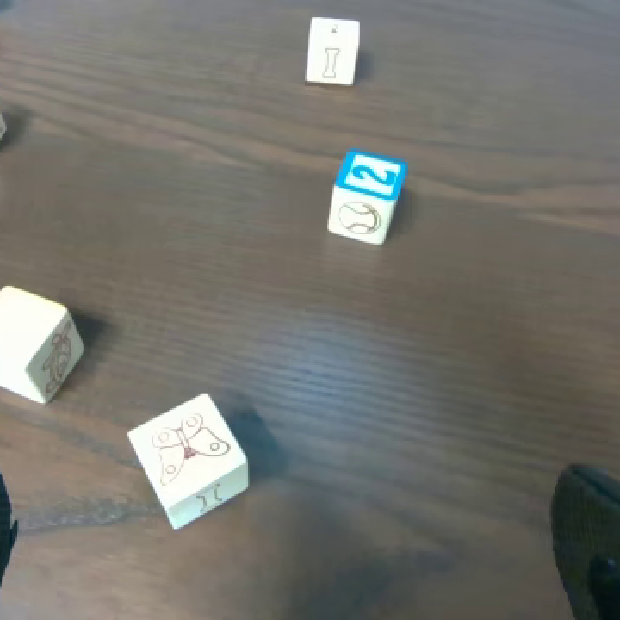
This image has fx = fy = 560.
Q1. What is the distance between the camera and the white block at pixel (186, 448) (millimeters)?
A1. 183

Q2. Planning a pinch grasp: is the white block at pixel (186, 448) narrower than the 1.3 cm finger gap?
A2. Nope

